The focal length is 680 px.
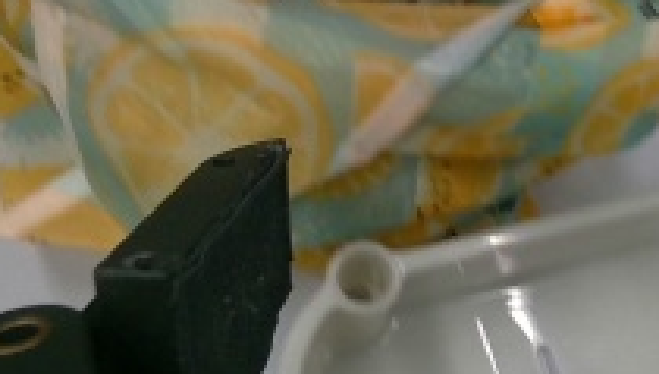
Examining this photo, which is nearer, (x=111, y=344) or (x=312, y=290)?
(x=111, y=344)

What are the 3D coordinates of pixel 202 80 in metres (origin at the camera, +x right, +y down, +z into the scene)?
(-0.024, -0.021, 0.138)

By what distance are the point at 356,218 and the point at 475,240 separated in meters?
0.029

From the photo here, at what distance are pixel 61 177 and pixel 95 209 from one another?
1.2cm

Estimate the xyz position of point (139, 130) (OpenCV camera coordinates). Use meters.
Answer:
(-0.037, -0.012, 0.146)

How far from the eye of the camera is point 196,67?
0.448ft

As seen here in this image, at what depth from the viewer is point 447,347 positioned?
189mm

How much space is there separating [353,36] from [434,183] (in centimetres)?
4.3

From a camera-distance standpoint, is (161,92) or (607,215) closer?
(161,92)

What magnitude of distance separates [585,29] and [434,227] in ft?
0.200

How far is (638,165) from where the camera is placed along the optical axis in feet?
0.718

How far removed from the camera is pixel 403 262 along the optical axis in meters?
0.159

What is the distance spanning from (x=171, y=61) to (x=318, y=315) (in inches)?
2.41

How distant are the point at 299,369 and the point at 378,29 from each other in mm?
72

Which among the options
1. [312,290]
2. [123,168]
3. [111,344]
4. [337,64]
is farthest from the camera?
[312,290]

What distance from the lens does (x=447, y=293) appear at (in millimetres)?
187

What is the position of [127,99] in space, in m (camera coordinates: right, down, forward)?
(-0.039, -0.018, 0.144)

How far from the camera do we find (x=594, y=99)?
0.450 feet

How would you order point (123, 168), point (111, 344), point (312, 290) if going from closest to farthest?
1. point (111, 344)
2. point (123, 168)
3. point (312, 290)

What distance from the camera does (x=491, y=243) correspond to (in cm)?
16.2

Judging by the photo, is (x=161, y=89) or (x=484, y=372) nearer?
(x=161, y=89)

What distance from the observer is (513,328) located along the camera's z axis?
0.628ft

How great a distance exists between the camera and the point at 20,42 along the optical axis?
0.645 feet
